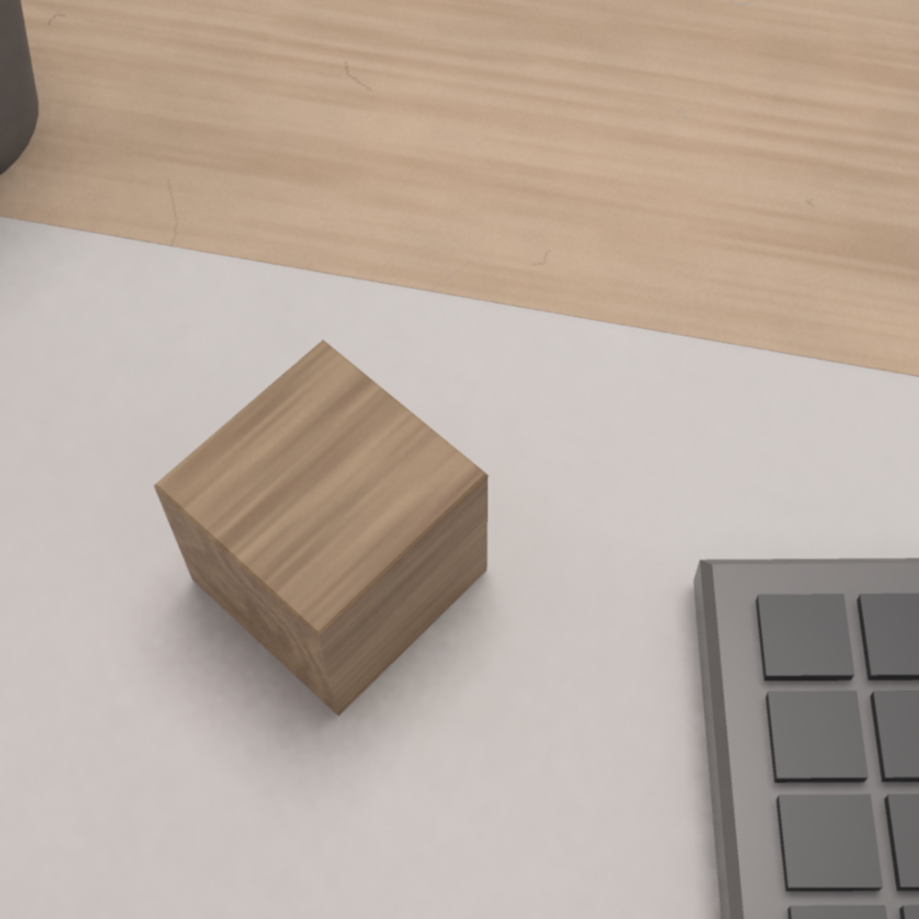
Range to the block located at 330,524, in inches?
10.4 inches

For this image, determine the depth of the point at 500,576. Answer in inches.
12.0 inches

Less than 8 inches between the lens and the point at 102,275?
no

dist the point at 376,551 to the block located at 330,524, in inches?
0.4 inches

Taking the point at 376,551 as the closer one, how much farther is the point at 788,468, in inches?
2.1 inches

